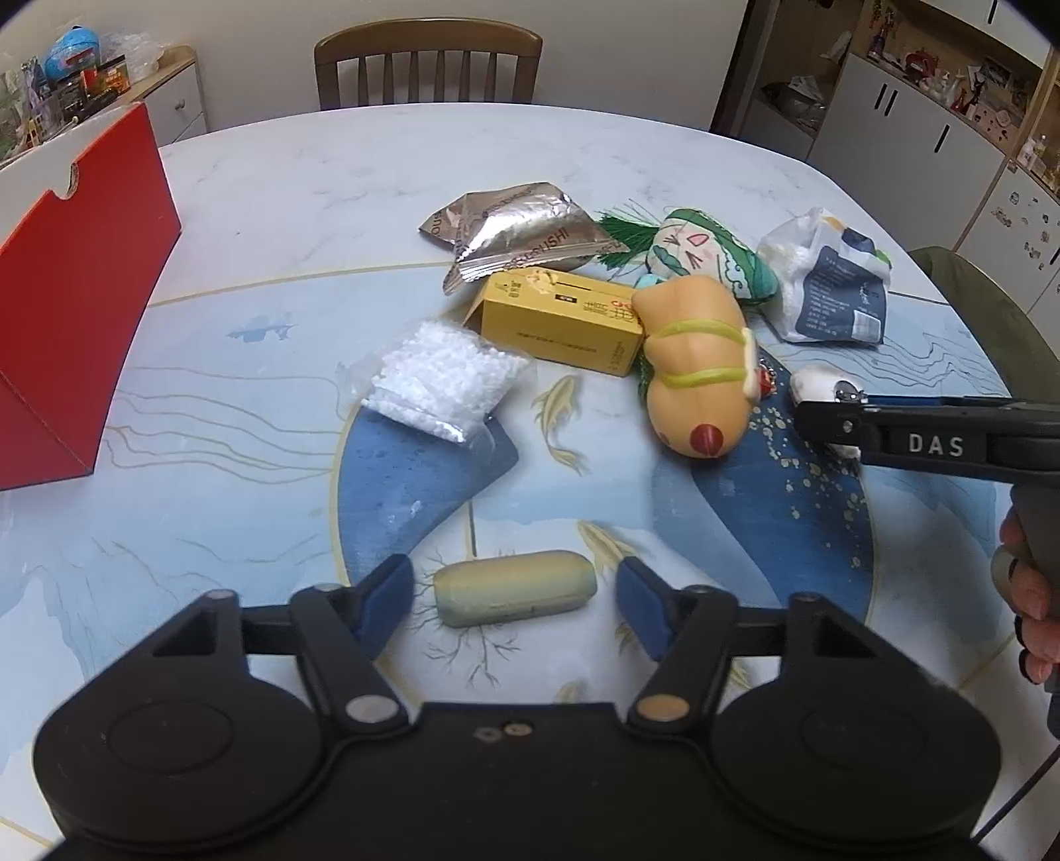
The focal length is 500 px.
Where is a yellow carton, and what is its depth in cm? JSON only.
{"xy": [580, 321], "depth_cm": 20.3}
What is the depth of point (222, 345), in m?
0.214
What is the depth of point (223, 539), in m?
0.163
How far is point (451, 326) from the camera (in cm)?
20.2
